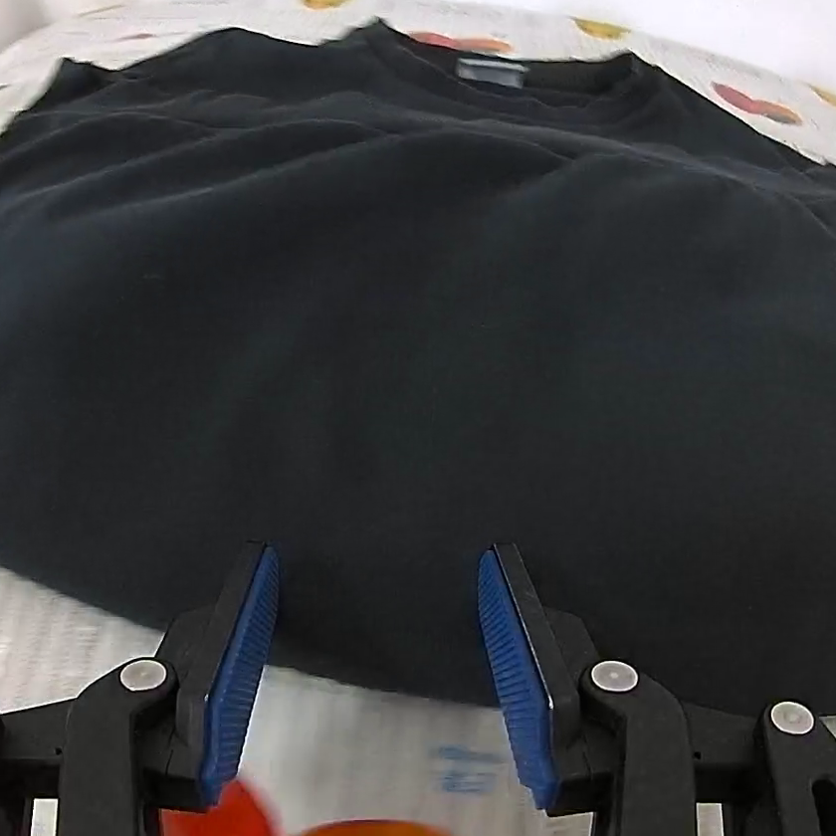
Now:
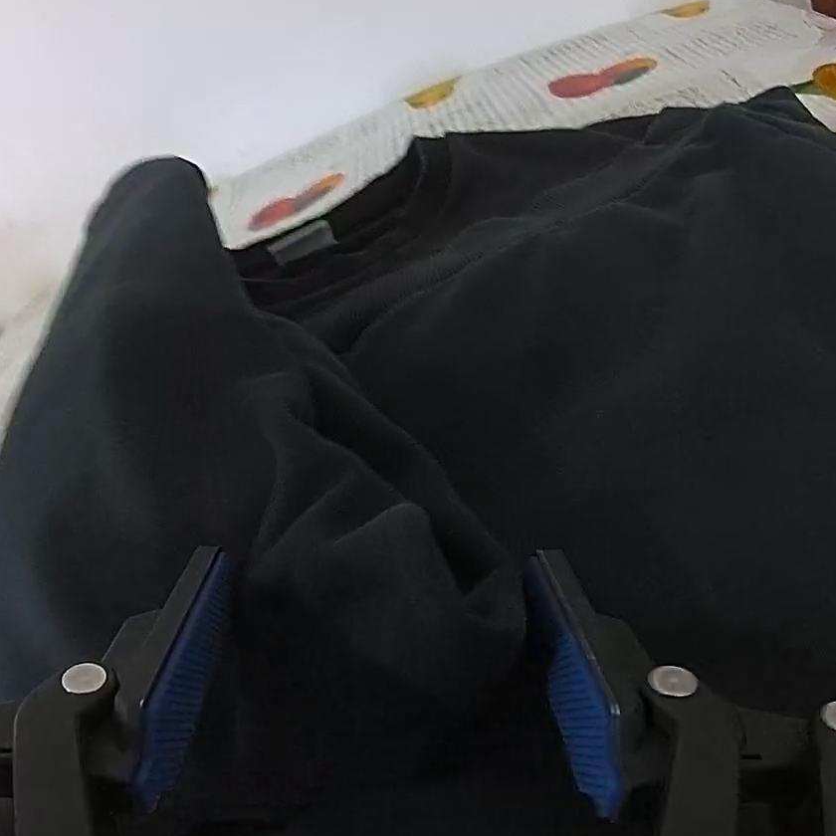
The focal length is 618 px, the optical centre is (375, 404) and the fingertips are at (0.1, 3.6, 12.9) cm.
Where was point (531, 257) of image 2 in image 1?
[731, 192]
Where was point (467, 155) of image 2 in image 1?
[666, 92]
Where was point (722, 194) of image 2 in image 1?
out of view
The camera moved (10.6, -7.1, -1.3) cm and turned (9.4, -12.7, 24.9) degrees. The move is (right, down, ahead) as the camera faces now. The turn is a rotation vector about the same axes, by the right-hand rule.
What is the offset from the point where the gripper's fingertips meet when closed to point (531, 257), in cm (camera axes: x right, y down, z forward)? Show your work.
In image 1: (731, 192)
Lens distortion: too large to triangulate
Depth ≈ 21.0 cm
Right of the camera ≈ 5.5 cm
Down from the camera ≈ -5.2 cm
From the fingertips = (right, down, depth) − fingertips = (5.5, -5.2, 21.0) − (0.1, 3.6, 12.9) = (5.4, -8.8, 8.1) cm
Between the fingers? no
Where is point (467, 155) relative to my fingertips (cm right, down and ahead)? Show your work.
In image 1: (666, 92)
Lens distortion: too large to triangulate
Depth ≈ 30.5 cm
Right of the camera ≈ 4.8 cm
Down from the camera ≈ -13.1 cm
From the fingertips = (right, down, depth) − fingertips = (4.8, -13.1, 30.5) − (0.1, 3.6, 12.9) = (4.7, -16.7, 17.6) cm
Between the fingers? no
